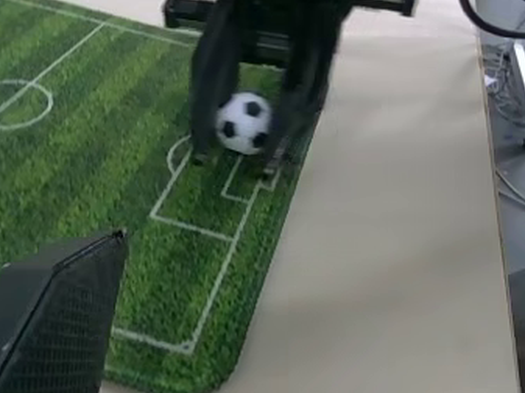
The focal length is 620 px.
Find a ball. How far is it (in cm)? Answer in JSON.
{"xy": [243, 122], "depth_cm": 21.1}
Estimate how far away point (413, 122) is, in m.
0.283
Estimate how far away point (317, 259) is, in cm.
20.0
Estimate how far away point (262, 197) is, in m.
0.215
